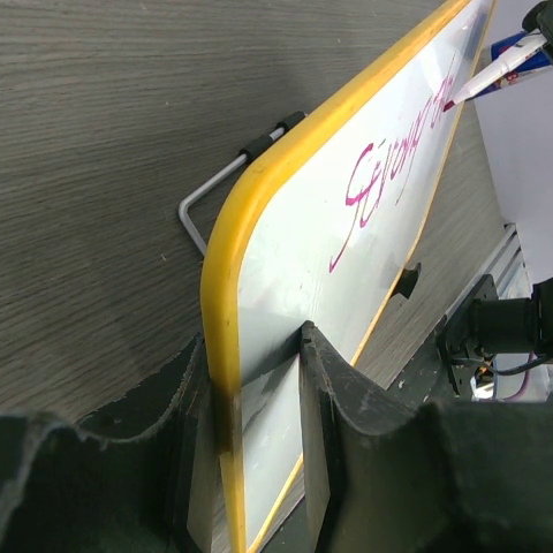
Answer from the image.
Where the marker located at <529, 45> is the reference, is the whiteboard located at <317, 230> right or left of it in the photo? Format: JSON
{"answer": "left"}
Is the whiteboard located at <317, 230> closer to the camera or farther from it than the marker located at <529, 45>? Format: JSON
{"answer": "closer"}
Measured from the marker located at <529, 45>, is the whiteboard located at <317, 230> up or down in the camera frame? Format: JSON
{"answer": "down"}
